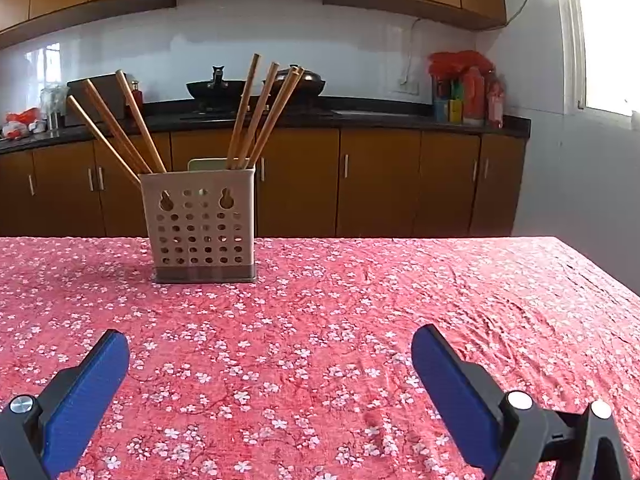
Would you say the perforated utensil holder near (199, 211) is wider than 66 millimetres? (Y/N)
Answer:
Y
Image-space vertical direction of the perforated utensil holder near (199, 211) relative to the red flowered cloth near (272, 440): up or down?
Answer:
Up
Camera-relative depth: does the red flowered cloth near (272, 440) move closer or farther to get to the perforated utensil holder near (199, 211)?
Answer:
Farther
